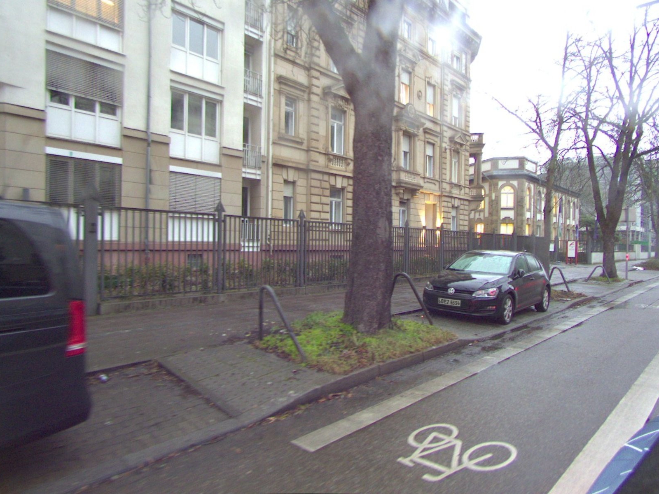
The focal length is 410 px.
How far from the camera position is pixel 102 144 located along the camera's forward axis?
12.5 m

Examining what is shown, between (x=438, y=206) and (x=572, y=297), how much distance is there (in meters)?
16.2

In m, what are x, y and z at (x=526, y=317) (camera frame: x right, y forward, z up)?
(4.24, 9.08, -1.47)

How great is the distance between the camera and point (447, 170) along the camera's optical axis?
2830cm

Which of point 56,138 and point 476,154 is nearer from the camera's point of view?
point 56,138

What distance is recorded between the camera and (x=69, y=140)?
11.9 meters

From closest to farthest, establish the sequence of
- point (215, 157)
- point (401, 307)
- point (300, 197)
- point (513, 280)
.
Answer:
1. point (513, 280)
2. point (401, 307)
3. point (215, 157)
4. point (300, 197)

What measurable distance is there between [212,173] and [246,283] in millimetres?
6869

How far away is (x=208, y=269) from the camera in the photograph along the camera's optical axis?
9342 mm

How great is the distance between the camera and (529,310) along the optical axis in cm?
1015

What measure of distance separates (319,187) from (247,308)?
11818mm

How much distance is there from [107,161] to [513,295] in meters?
12.3

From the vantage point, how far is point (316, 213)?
63.3ft

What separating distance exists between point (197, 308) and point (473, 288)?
5568 mm

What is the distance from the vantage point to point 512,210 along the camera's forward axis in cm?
3987

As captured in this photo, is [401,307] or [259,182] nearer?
[401,307]

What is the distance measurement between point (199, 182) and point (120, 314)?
8.68 m

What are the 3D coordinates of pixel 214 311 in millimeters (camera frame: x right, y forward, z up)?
(-2315, 8130, -1239)

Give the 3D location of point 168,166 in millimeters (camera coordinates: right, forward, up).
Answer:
(-5714, 14196, 2734)

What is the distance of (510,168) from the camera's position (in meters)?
39.7

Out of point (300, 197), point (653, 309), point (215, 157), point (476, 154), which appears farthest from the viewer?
point (476, 154)

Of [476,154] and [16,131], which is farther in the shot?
[476,154]

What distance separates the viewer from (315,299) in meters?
9.78
